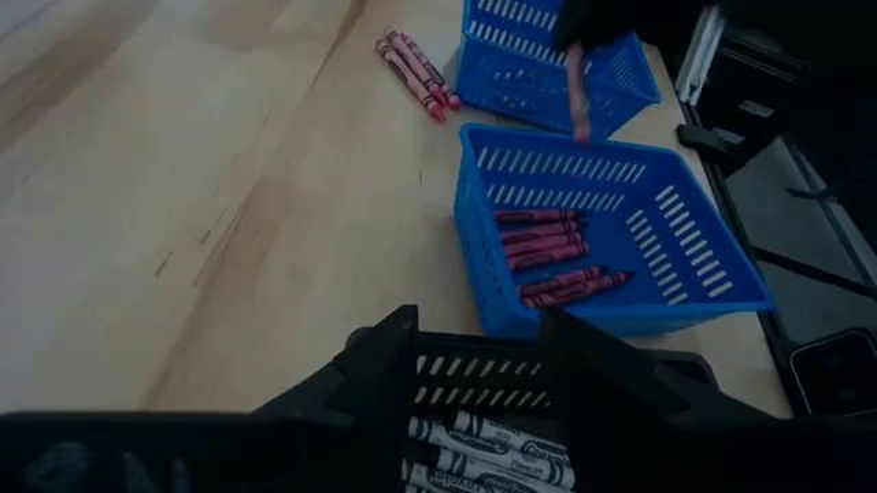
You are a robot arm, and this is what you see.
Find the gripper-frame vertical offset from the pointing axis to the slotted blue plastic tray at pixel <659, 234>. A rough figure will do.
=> down: 3 cm
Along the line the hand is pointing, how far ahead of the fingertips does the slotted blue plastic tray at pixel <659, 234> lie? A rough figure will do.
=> 18 cm
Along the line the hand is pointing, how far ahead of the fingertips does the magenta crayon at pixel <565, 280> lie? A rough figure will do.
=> 14 cm
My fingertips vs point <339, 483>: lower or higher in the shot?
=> higher
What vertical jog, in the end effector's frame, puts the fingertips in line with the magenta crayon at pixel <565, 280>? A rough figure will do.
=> down: 5 cm
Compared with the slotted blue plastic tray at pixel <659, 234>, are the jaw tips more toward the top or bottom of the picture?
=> bottom
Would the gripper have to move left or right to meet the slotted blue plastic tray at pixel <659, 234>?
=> right
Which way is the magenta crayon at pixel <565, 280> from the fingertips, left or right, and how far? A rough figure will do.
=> right: 6 cm
